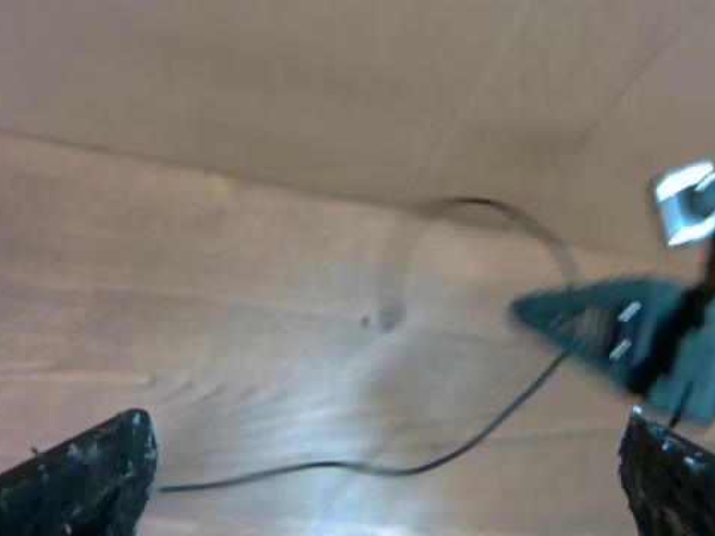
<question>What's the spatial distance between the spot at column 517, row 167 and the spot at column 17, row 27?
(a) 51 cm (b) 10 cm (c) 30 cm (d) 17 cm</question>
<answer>a</answer>
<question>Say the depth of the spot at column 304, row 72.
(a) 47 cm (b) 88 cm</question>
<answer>a</answer>
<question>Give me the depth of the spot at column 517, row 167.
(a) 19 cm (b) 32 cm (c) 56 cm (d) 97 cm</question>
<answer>c</answer>
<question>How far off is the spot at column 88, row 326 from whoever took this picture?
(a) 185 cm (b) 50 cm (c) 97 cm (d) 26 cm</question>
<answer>b</answer>
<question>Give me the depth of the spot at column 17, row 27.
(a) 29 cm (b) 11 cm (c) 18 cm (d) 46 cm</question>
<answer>d</answer>
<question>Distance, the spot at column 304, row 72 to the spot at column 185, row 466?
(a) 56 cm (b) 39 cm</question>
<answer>b</answer>
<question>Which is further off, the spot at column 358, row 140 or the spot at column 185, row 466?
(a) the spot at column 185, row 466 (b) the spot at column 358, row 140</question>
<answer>b</answer>
